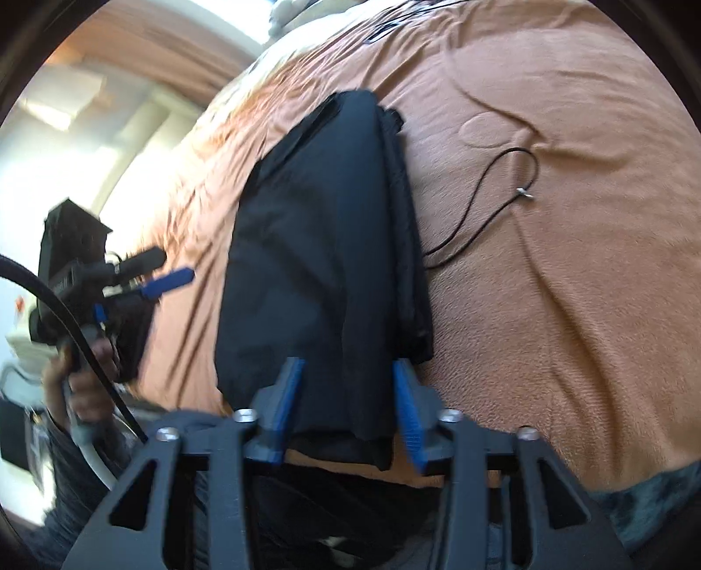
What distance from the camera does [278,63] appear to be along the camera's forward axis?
28.10 inches

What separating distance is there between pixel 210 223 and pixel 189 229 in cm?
13.3

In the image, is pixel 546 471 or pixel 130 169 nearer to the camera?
pixel 546 471

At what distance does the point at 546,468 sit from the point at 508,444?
0.053 ft

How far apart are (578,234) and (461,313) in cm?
10.3

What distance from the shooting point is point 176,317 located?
0.510 m

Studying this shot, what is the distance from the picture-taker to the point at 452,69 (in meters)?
0.250

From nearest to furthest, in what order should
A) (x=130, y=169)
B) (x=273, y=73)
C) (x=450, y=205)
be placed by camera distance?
(x=450, y=205), (x=273, y=73), (x=130, y=169)

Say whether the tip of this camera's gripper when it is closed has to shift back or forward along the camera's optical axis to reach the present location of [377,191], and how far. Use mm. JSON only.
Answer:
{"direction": "forward", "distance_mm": 51}

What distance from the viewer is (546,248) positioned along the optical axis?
0.489 ft

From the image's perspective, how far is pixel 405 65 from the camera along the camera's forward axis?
29.8cm

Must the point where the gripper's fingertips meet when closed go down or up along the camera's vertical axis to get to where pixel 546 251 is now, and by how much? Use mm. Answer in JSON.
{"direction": "up", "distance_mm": 65}

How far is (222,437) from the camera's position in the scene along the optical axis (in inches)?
2.58

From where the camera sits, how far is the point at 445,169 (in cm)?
22.1

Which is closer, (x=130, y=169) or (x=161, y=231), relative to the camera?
(x=161, y=231)

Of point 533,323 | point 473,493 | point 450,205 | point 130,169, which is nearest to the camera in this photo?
point 473,493

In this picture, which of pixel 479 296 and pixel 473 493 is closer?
pixel 473 493

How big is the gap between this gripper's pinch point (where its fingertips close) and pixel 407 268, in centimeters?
7.7

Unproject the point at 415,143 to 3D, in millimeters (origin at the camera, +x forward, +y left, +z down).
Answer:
(252, -70, -156)

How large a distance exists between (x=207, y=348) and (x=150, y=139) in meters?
1.640

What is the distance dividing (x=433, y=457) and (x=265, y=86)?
1.044 m

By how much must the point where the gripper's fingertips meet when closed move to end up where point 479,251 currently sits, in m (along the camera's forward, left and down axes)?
(0.052, -0.092, -0.067)

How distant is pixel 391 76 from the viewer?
303mm

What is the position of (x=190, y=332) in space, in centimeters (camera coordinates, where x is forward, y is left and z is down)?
(45.5, 29.4, 7.1)

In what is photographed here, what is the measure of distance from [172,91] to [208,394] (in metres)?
2.090

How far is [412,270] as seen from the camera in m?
0.172

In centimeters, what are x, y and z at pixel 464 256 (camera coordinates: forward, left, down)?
(18.8, -8.4, -2.7)
